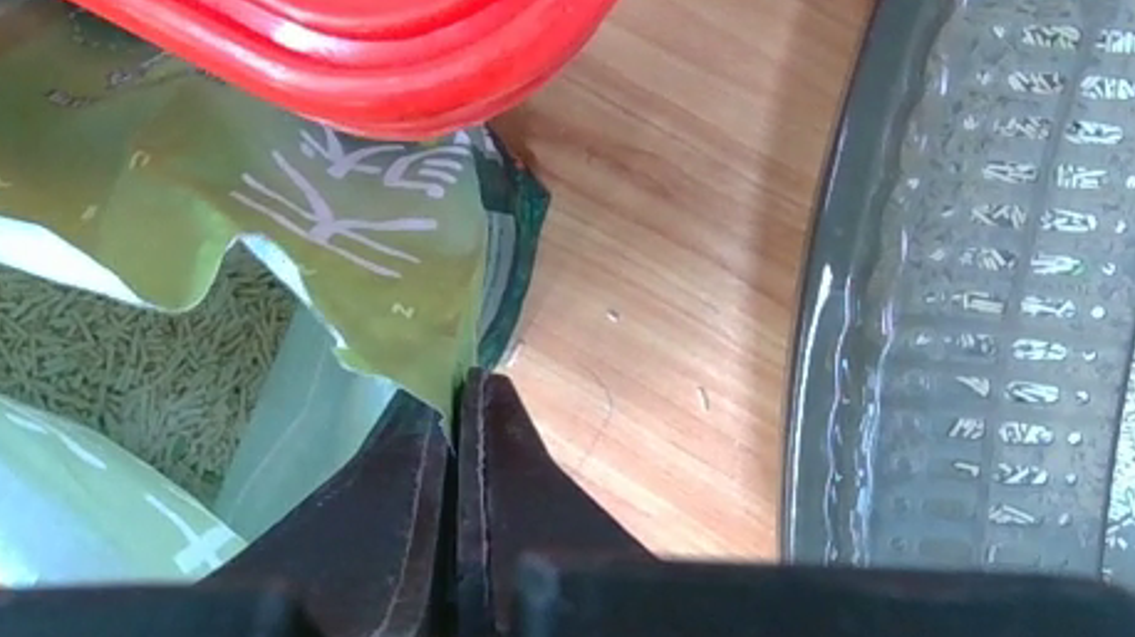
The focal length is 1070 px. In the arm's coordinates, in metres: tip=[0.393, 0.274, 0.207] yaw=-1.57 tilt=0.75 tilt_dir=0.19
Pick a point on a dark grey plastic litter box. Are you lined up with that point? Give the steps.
Dark grey plastic litter box: pixel (925, 259)
Where the gripper would land if lowered vertically: (549, 245)
Gap right in the image ≈ 0.094 m
Gap up in the image ≈ 0.007 m
Image right, in the arm's axes = (cos(yaw), sin(yaw)) = (cos(-1.57), sin(-1.57)) = (0.001, -1.000)
Image up, in the arm's axes = (-sin(yaw), cos(yaw)) = (1.000, 0.001)
Move = gap right * image right + gap up * image up = 0.094 * (0.001, -1.000) + 0.007 * (1.000, 0.001) = (0.007, -0.094) m
Target = tip + move = (0.393, 0.274) + (0.007, -0.094) = (0.400, 0.180) m
Length of the move = sqrt(0.007^2 + (-0.094)^2) = 0.094 m
Lined up (within 0.02 m)? 0.094 >= 0.02, so no
